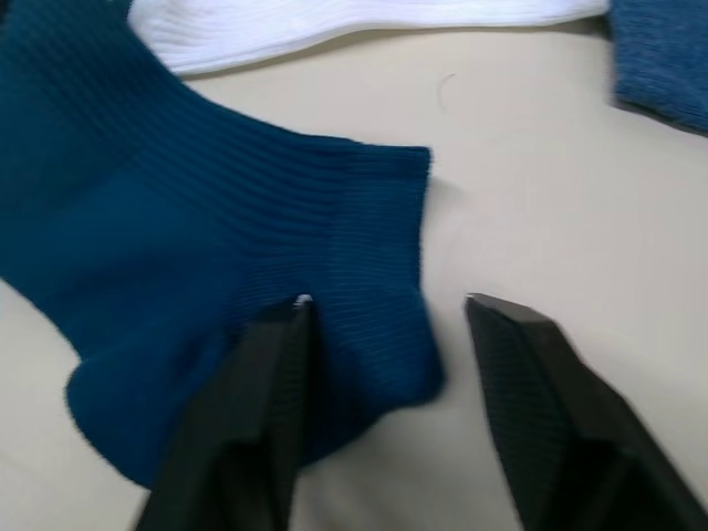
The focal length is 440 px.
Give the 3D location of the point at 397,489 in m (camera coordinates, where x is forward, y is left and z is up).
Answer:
(0.086, -0.009, -0.045)

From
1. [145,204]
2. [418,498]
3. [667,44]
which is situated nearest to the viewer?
[418,498]

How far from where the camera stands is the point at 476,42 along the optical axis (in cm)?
14.8

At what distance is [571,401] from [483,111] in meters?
0.097

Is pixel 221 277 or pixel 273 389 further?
pixel 221 277

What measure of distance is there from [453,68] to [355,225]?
2.94 inches

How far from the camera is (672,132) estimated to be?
5.00 inches

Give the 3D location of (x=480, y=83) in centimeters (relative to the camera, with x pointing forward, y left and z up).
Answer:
(13.8, -4.1, 5.8)

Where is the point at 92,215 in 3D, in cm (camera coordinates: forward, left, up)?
(10.6, 6.5, 1.2)

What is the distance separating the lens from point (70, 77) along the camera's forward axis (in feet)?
0.364

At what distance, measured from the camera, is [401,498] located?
8.5 centimetres

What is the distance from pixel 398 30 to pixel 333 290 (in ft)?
0.349

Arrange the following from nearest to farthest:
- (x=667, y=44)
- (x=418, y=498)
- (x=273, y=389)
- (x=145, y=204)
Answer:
1. (x=273, y=389)
2. (x=418, y=498)
3. (x=145, y=204)
4. (x=667, y=44)

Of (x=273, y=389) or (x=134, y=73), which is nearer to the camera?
(x=273, y=389)

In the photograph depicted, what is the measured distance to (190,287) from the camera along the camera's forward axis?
0.101 metres

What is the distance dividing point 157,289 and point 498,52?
0.426 ft

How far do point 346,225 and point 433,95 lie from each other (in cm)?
6.1

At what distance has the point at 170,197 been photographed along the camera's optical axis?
0.109 meters

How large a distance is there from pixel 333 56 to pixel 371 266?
8.6cm

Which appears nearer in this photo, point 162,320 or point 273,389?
point 273,389

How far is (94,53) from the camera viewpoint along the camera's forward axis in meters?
0.114

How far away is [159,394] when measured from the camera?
83 millimetres

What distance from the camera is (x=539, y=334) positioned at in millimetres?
73
